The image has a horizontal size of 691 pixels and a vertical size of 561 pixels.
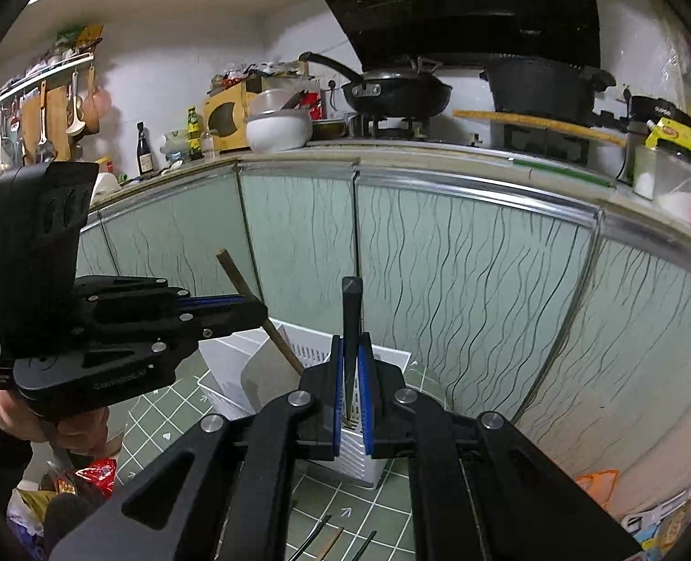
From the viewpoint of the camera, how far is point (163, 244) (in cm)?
66.3

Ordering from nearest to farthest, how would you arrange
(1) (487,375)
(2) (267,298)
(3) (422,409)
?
(3) (422,409) → (1) (487,375) → (2) (267,298)

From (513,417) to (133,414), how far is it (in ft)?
2.542

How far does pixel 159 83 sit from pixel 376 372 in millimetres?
1447

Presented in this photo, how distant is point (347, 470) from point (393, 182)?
454mm

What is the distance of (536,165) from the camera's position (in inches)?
13.49

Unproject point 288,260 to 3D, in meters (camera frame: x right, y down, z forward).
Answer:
(-0.164, -0.056, 0.793)

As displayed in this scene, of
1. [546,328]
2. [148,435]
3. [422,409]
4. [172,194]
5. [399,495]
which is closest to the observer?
[422,409]

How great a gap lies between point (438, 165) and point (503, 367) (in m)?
0.404

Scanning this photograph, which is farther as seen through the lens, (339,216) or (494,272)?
(339,216)

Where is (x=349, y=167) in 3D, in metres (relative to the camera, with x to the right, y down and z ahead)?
(0.008, -0.223, 0.523)

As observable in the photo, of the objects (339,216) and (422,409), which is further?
(339,216)

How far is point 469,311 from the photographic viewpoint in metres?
0.487

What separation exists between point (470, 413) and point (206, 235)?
88.5 cm

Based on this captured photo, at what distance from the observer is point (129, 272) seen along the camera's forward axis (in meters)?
0.597

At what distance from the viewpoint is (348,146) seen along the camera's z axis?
22.91 inches

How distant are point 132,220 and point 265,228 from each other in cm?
39.9

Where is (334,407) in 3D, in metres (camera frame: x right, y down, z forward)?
(-0.003, 0.039, 0.080)

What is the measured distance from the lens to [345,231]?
0.605m

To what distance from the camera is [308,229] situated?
67.8 centimetres

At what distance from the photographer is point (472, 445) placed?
6.3 cm

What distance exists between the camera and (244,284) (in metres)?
0.155
